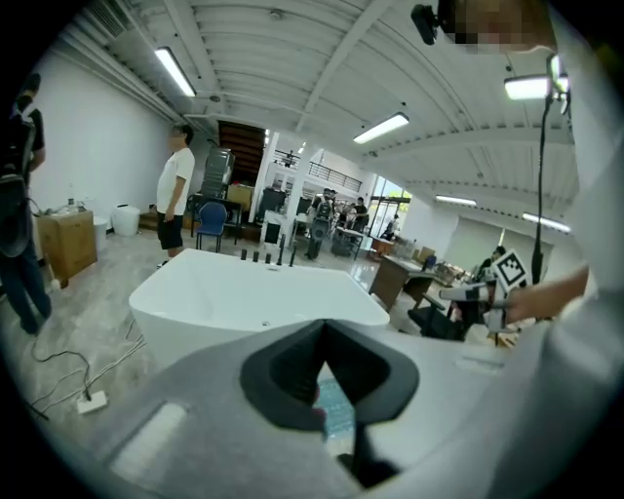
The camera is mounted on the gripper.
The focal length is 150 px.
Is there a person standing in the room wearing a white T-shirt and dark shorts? Yes, a person in a white T-shirt and dark shorts is standing on the left side of the room.
Which one is farther, camera-wise: pixel x=436, y=134 or pixel x=406, y=227? Use a full sentence. Given pixel x=436, y=134 and pixel x=406, y=227, the farther one from the lens is pixel x=406, y=227.
Need the closer of the tub at x=244, y=298 and pixel x=327, y=292 to the camera. Use a full sentence. In the comparison between the tub at x=244, y=298 and pixel x=327, y=292, the closer to the camera is the tub at x=244, y=298.
Is pixel x=208, y=238 nearer to the camera than pixel x=437, y=316, or the other way round? Use a full sentence. For pixel x=437, y=316 versus pixel x=208, y=238, closer to the camera is pixel x=437, y=316.
Estimate how far from the lens pixel x=314, y=250 is. No need to be exact. Use a full sentence. Pixel x=314, y=250 sits 10 ft from the camera.
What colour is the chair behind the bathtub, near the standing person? The chair is blue.
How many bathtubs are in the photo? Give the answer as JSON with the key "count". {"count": 1}
